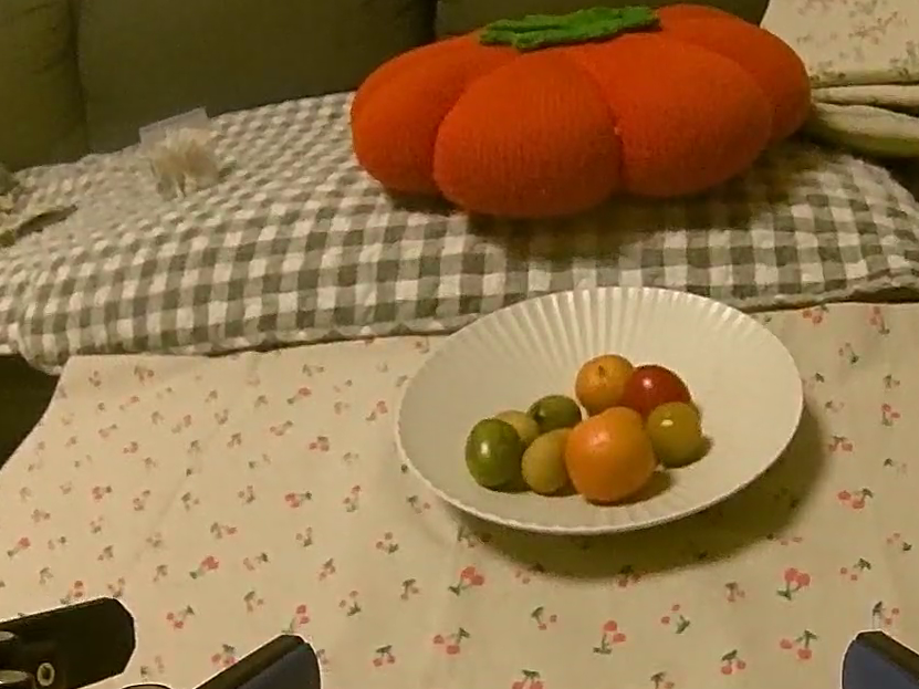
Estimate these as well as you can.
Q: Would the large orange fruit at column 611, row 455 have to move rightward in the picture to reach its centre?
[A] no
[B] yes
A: [A] no
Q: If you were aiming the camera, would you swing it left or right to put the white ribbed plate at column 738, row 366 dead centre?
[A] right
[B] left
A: [A] right
